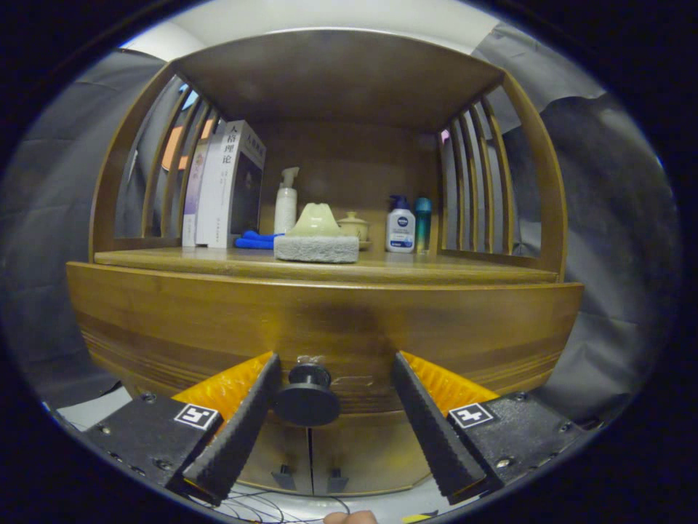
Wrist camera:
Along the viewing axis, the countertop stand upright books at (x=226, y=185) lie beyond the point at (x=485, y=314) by 18.2cm.
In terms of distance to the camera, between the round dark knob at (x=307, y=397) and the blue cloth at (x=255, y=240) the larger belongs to the blue cloth.
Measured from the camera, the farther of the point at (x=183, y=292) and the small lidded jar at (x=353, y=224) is the small lidded jar at (x=353, y=224).
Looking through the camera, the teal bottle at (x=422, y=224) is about 51.6cm away.
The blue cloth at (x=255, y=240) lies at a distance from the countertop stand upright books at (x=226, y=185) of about 12.1cm.
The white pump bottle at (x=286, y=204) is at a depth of 45.7cm.
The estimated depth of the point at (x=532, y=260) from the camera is 23.4cm.
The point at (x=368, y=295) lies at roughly 14.2cm from the camera.
